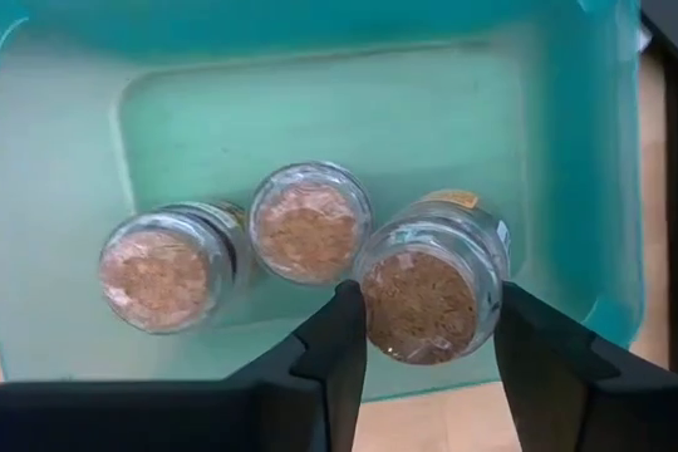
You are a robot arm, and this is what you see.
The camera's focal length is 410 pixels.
The breadth of the cork-stoppered jar near (x=310, y=215) is about 3.6cm.
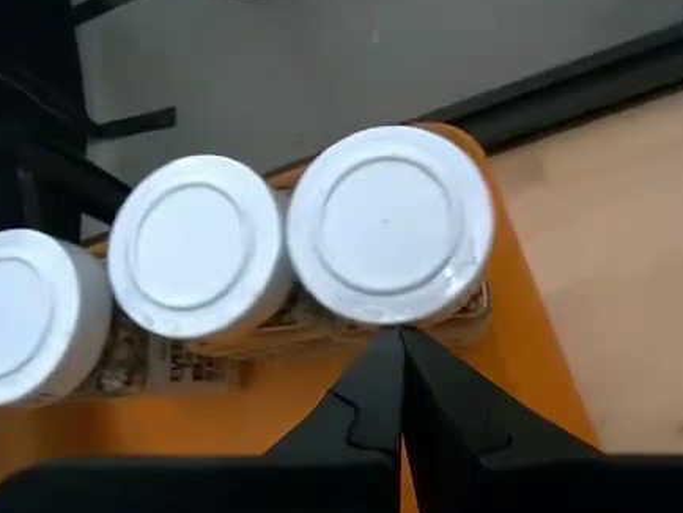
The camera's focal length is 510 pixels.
The breadth of the white lid near (x=392, y=221) is about 4.4cm.
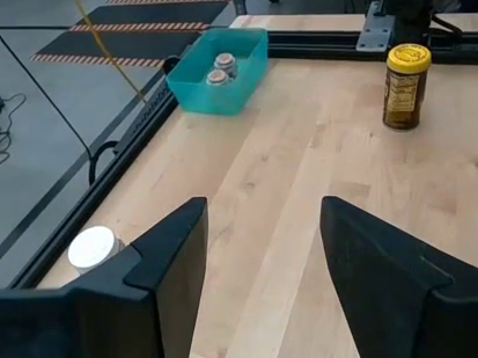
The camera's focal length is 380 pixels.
The breadth of the yellow-lidded brown jar is about 4.8cm.
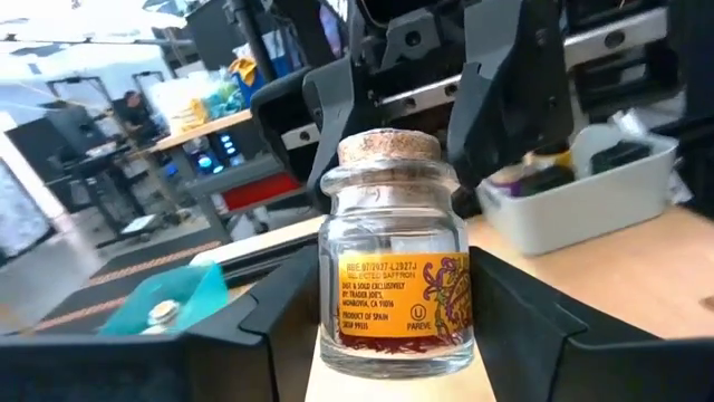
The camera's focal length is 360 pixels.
The breadth of the yellow-lidded jar is about 3.6cm.
